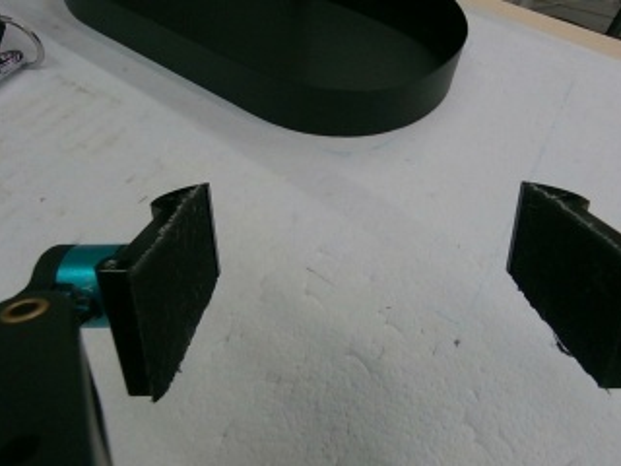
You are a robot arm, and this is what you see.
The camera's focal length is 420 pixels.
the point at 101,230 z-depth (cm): 18
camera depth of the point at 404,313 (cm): 16
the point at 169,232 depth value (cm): 9
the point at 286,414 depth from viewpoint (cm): 14
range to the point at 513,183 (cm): 21
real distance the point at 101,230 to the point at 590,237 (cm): 18
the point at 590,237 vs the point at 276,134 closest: point at 590,237
